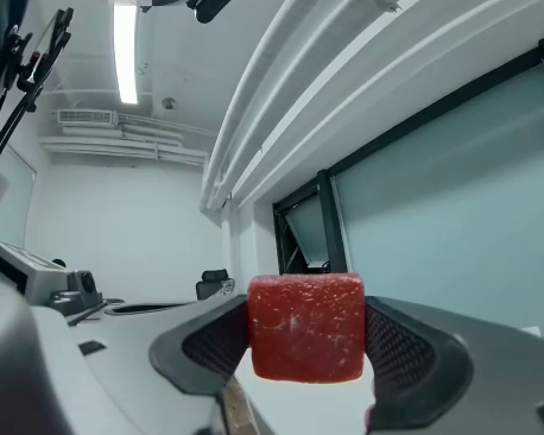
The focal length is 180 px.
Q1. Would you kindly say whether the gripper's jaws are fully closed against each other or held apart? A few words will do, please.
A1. Held apart, partly open.

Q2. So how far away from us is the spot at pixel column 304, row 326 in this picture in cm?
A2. It's 8.5 centimeters away.

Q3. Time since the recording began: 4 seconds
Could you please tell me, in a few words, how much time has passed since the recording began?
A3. 4 seconds.

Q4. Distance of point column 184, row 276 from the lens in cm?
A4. Around 248.3 centimeters.

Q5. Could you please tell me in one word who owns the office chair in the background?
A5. Unknown.

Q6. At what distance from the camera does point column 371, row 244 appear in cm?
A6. 108.2 centimeters.

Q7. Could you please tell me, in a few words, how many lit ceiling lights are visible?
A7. One lit light.

